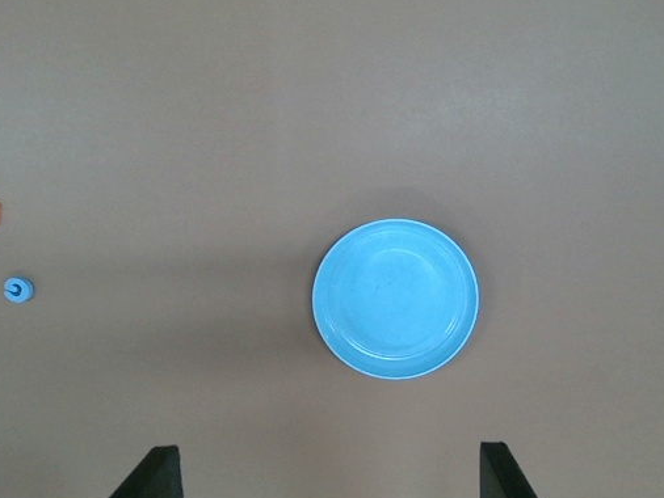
Question: I want to know how far the blue plate at x=395, y=298 is from the camera.
Answer: Somewhere near 615 millimeters.

Question: Report the depth value at the spot at x=151, y=420.
Answer: That's 678 millimeters.

Question: distance from camera to the spot at x=268, y=345?
Answer: I'd say 645 millimeters.

Question: distance from the blue plate at x=395, y=298 to the spot at x=530, y=341?
Answer: Just about 177 millimeters.

